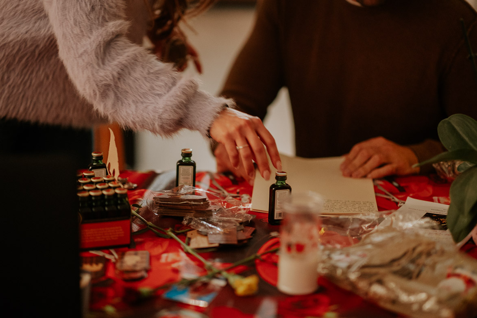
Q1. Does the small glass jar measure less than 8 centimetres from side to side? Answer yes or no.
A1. yes

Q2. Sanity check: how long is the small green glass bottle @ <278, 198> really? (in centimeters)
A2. 9 centimetres

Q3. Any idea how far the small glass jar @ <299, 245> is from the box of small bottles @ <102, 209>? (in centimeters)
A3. 29 centimetres

